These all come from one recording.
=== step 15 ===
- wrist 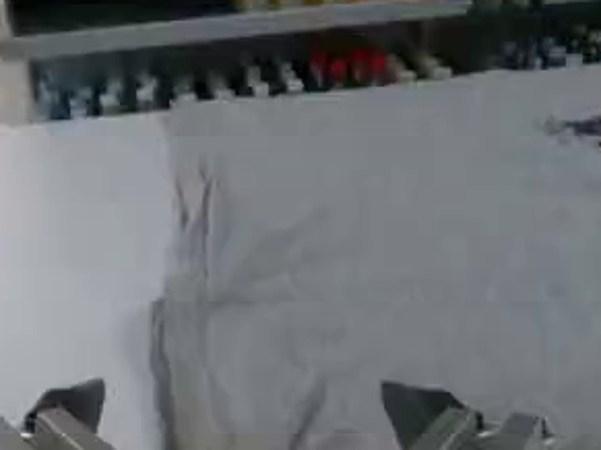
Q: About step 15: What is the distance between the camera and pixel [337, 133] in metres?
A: 0.50 metres
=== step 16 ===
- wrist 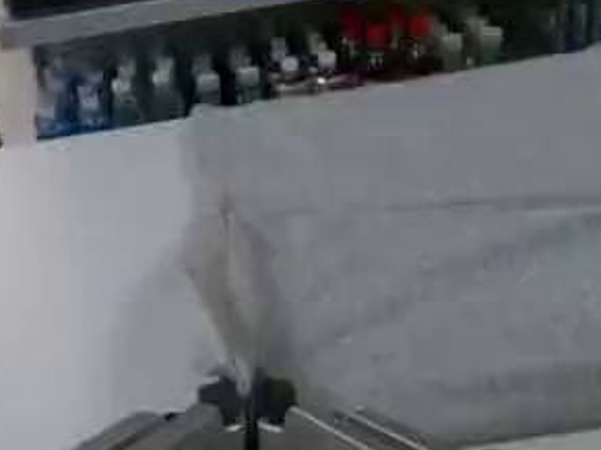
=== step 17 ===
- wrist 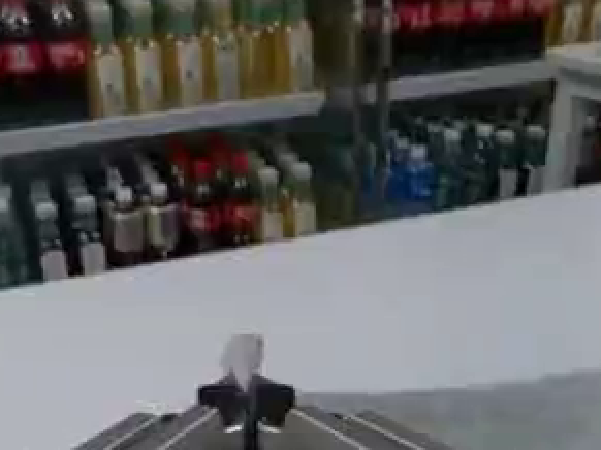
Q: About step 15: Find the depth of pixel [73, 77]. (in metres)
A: 1.41 metres
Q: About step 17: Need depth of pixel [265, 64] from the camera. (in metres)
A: 1.28 metres
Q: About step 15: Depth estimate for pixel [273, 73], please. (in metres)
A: 1.43 metres
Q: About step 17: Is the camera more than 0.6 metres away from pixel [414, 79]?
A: yes
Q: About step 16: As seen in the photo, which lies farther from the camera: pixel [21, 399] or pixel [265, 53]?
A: pixel [265, 53]
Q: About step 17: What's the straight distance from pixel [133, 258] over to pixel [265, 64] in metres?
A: 0.45 metres
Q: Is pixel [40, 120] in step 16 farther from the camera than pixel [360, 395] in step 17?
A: yes
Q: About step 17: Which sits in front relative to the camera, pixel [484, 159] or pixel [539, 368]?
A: pixel [539, 368]
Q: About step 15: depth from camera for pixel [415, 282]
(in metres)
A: 0.33 metres
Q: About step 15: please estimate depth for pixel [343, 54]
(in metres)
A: 1.39 metres
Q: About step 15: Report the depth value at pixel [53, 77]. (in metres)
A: 1.40 metres
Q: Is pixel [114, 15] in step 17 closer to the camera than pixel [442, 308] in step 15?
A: no
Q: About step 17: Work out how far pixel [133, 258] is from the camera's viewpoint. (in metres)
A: 1.29 metres
